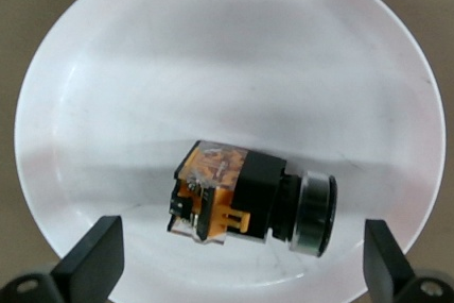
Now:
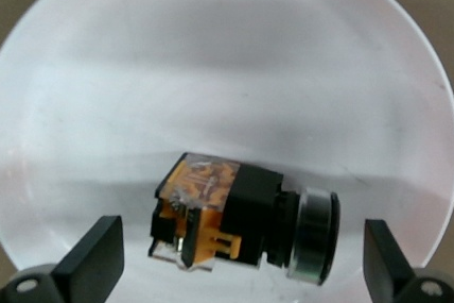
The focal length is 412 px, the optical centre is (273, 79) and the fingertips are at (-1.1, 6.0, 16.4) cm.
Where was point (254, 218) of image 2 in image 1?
[261, 197]
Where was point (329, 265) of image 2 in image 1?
[327, 238]
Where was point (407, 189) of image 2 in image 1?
[398, 174]
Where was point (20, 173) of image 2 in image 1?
[51, 158]
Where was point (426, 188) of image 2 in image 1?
[415, 174]
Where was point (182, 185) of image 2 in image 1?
[198, 168]
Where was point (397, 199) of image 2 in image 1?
[388, 183]
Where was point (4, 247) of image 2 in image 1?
[37, 223]
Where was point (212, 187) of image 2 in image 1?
[224, 170]
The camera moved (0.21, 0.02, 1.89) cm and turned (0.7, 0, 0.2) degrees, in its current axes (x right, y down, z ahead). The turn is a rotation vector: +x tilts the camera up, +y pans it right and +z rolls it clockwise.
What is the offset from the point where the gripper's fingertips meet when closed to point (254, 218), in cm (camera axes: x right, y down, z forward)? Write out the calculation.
Match in image 1: (261, 197)
Lens distortion: small
With the camera's turn undone = (261, 197) rotated by (-0.7, 0, -0.2) degrees = (261, 203)
Disparity in y = 203 - 218 = -15 px
Pixels from centre = 203 - 79 = 124 px
Depth = (focal length * move down - pixels from centre * move ahead) / disparity = (412 * 0.02 - 124 * 1.89) / (-15) = (8.24 - 234.36) / (-15) = -226.12 / (-15) = 15.1 cm
Right of the camera = (x - centre x) * depth / focal length = (254 - 273) * 15.1 / 412 = -0.7 cm
Down from the camera = (y - centre y) * depth / focal length = (218 - 79) * 15.1 / 412 = 5.1 cm
Offset = (right, down, depth) - fingertips = (-0.7, 5.1, 15.1) - (-1.1, 6.0, 16.4) = (0.4, -0.9, -1.3) cm
Between the fingers? maybe
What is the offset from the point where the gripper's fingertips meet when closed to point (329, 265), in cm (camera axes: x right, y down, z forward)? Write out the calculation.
Match in image 1: (327, 238)
Lens distortion: small
With the camera's turn undone = (327, 238) rotated by (-0.7, 0, -0.2) degrees = (328, 244)
Disparity in y = 244 - 265 = -21 px
Pixels from centre = 244 - 79 = 165 px
Depth = (focal length * move down - pixels from centre * move ahead) / disparity = (412 * 0.02 - 165 * 1.89) / (-21) = (8.24 - 311.85) / (-21) = -303.61 / (-21) = 14.5 cm
Right of the camera = (x - centre x) * depth / focal length = (329 - 273) * 14.5 / 412 = 2.0 cm
Down from the camera = (y - centre y) * depth / focal length = (265 - 79) * 14.5 / 412 = 6.5 cm
Offset = (right, down, depth) - fingertips = (2.0, 6.5, 14.5) - (-1.1, 6.0, 16.4) = (3.1, 0.5, -1.9) cm
Between the fingers? maybe
